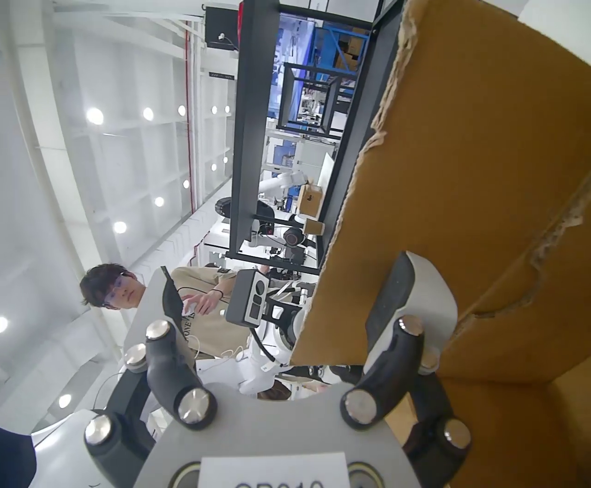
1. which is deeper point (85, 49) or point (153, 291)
Point (85, 49), it's more distant.
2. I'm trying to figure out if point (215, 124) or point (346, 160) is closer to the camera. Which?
Pretty sure it's point (346, 160).
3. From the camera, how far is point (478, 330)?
The camera is 162 millimetres from point (478, 330).
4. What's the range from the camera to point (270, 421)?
Approximately 57 millimetres.
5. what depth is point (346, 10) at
Its depth is about 2416 millimetres.
